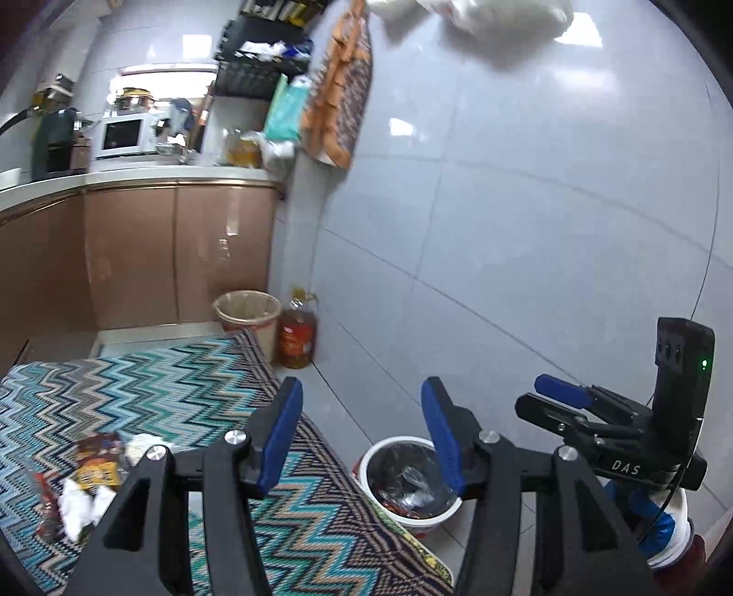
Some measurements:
Prompt: Estimate how far from the lens the spot at pixel (x=231, y=400) is.
Response: 38.4 centimeters

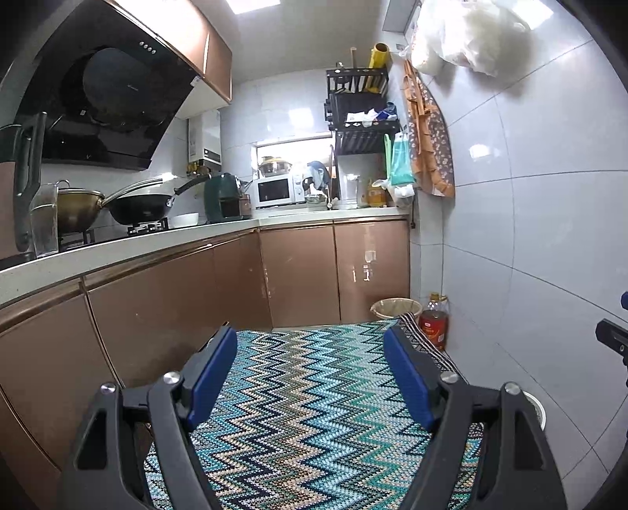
Prompt: Estimate how far from the lens the spot at pixel (x=299, y=247) is.
Response: 143.9 centimeters

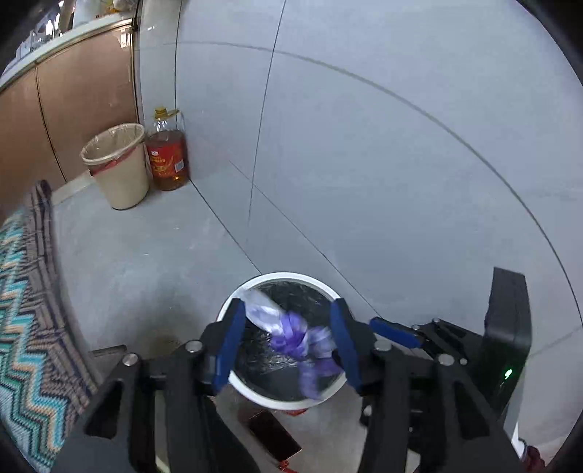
Prompt: Estimate how far from the lens the spot at pixel (x=184, y=123) is.
Response: 68.6 centimeters

